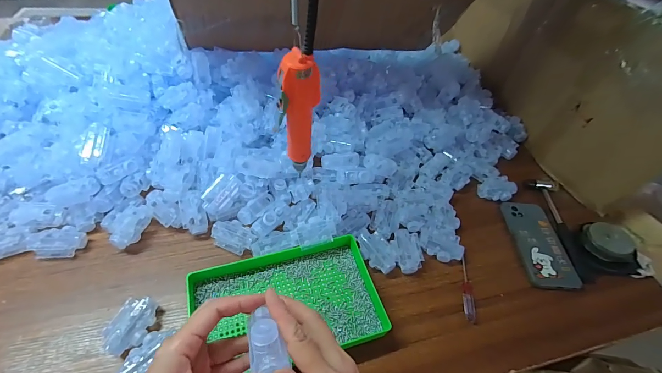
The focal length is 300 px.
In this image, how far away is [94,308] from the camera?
0.409 m

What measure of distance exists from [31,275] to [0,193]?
15.7 centimetres

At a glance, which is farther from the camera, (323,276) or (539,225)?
(539,225)

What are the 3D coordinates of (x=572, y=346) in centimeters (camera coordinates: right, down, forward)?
(33.6, 22.3, 42.7)

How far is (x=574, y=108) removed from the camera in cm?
56.8

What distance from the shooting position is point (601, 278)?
0.485 metres

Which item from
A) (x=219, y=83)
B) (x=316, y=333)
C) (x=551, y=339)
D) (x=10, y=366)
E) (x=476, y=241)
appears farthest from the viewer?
(x=219, y=83)

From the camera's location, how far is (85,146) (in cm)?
47.7

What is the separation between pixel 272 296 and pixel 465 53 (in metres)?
0.836

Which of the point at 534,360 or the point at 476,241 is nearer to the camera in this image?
the point at 534,360

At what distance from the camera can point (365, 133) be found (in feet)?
2.013

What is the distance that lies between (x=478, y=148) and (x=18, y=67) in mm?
922

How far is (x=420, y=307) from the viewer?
0.447 metres

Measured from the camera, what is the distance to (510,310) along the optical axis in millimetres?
448

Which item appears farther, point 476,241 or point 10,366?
point 476,241

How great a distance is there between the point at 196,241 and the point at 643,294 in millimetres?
705

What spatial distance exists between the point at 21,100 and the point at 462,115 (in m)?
0.870

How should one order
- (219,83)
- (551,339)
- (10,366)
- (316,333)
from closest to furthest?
(316,333) < (10,366) < (551,339) < (219,83)

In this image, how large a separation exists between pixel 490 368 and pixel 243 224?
15.85 inches

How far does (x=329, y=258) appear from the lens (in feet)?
1.554

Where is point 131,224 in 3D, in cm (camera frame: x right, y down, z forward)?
(-30.4, 5.8, 45.9)

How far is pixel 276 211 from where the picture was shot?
49.3 centimetres

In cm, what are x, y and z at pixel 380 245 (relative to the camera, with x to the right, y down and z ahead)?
(7.9, 9.4, 48.6)
